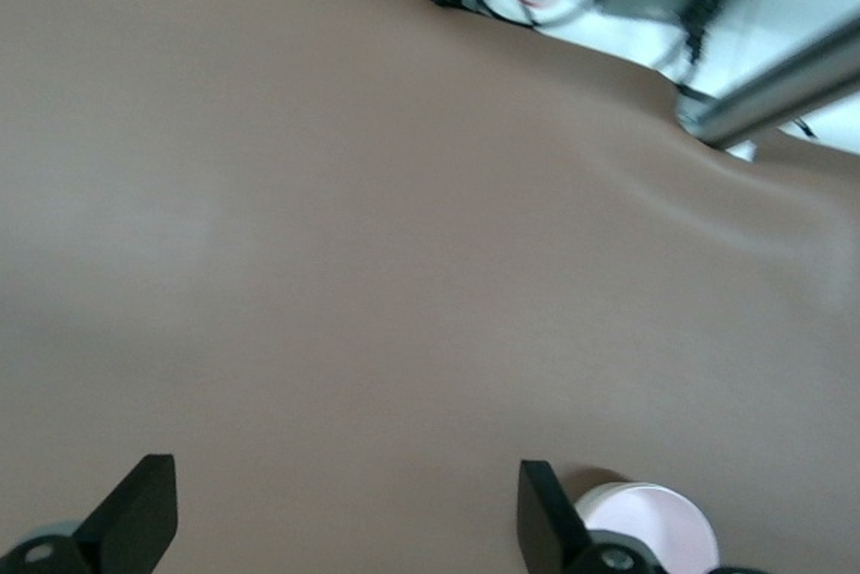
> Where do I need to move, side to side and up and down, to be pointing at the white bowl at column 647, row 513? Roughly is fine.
Right: 24 centimetres; down: 18 centimetres
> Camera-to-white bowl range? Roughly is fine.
50 centimetres
